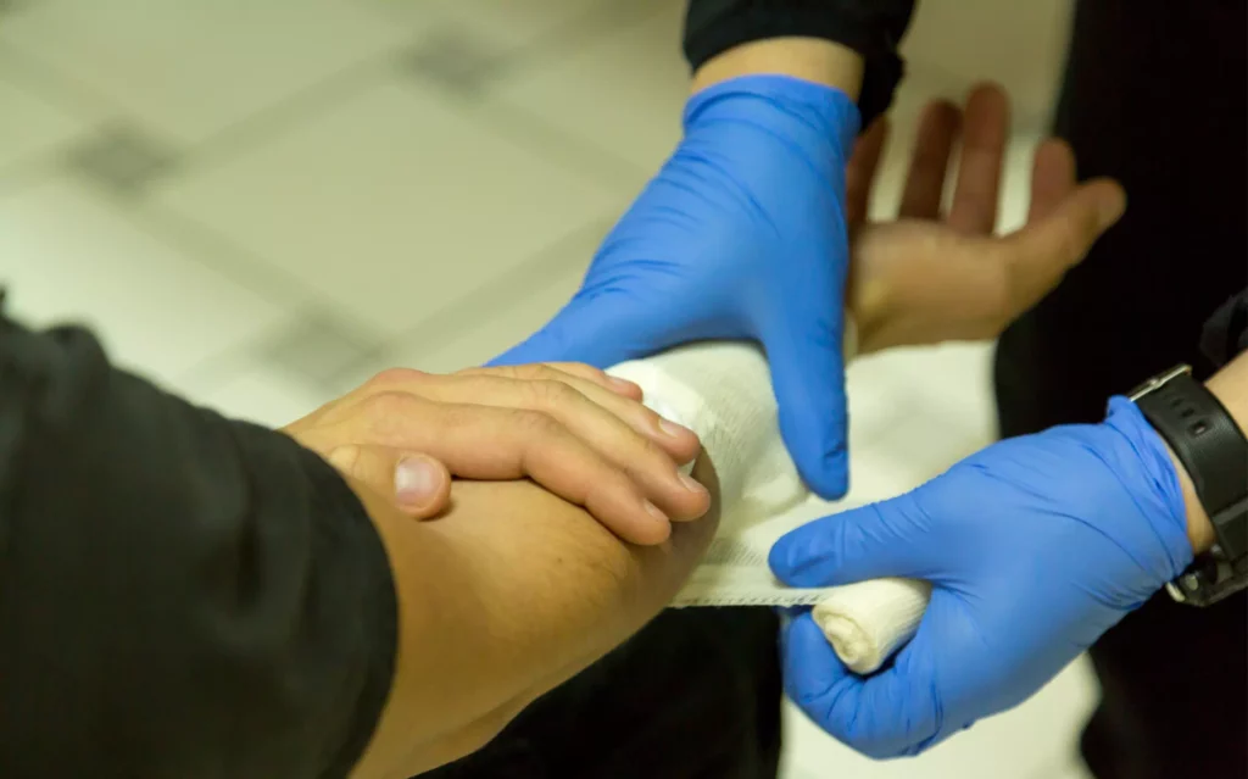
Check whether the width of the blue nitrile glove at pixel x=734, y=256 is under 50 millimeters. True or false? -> false
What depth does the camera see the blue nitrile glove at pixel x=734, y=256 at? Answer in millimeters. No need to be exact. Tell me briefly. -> Approximately 792 millimeters.
